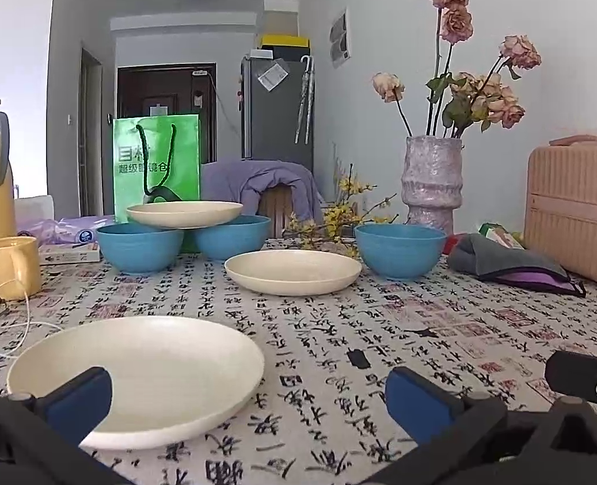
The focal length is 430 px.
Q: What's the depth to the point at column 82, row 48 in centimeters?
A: 325 centimeters
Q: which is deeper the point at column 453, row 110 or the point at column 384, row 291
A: the point at column 453, row 110
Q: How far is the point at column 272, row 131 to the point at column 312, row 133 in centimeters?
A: 33 centimeters
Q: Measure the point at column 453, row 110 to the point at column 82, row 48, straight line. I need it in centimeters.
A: 363 centimeters
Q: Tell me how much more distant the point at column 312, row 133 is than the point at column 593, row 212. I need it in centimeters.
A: 277 centimeters
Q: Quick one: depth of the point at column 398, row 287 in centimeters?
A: 61 centimeters
